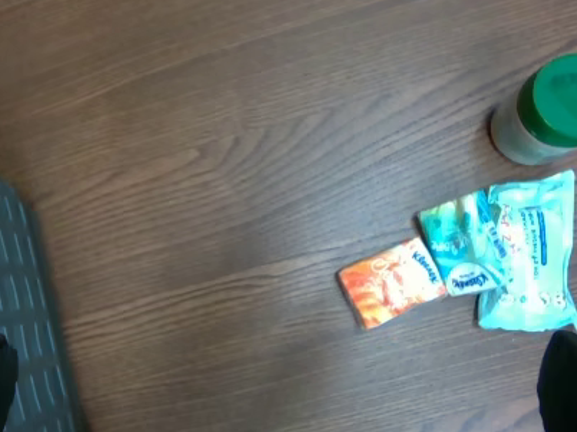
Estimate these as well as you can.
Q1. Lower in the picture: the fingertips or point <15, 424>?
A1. Point <15, 424>

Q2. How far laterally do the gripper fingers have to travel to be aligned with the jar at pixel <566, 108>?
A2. Right 21.8 cm

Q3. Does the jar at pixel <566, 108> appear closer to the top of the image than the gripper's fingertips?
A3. Yes

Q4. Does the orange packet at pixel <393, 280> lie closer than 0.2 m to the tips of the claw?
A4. No

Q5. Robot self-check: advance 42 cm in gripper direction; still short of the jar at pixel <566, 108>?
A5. No

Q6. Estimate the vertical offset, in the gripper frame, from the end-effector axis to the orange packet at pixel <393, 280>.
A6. Down 15.4 cm

